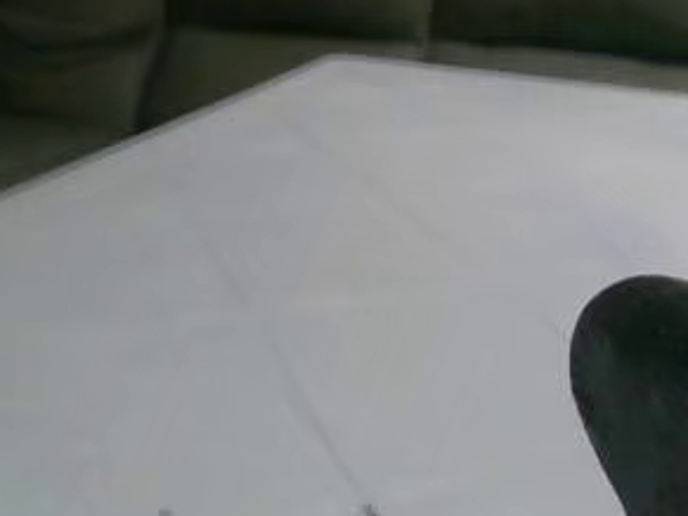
depth diff point [549, 100] - point [317, 375] (centimeters)	48.1
point [192, 424] z distance from camera (centimeters)	28.8
farther of point [117, 368] and point [138, 266]	point [138, 266]
point [192, 323] depth (from camera) (centimeters)	35.3
direct distance point [192, 424]–point [166, 209] (centimeters)	19.5
